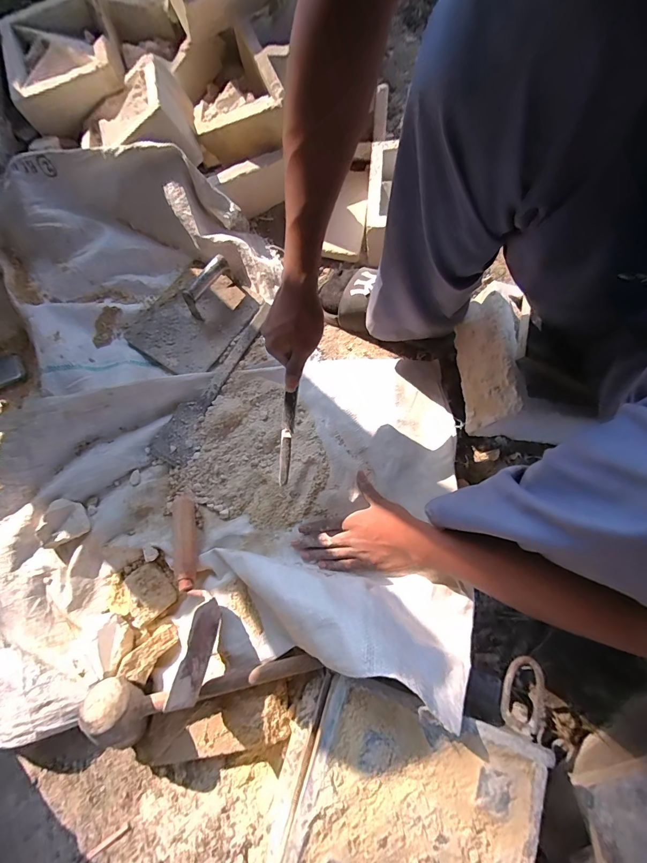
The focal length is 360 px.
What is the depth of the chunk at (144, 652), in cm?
49.4
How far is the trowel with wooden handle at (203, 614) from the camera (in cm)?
49.6
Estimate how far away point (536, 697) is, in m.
0.43
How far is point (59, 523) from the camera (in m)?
0.53
